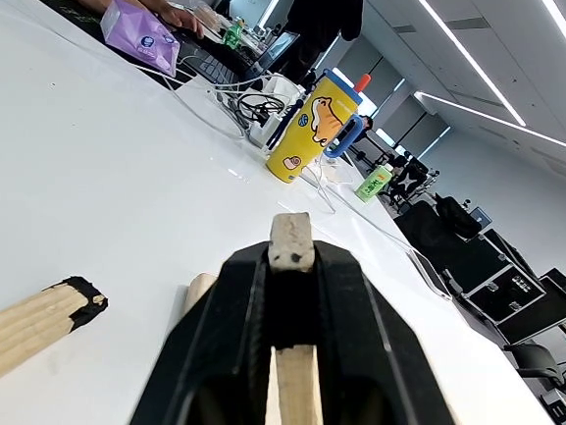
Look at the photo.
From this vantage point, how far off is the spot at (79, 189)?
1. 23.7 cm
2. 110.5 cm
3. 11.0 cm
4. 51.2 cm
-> 1
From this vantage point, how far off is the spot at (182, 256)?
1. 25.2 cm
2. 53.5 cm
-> 1
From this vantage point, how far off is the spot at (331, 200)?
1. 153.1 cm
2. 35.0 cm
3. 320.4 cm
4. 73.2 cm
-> 4
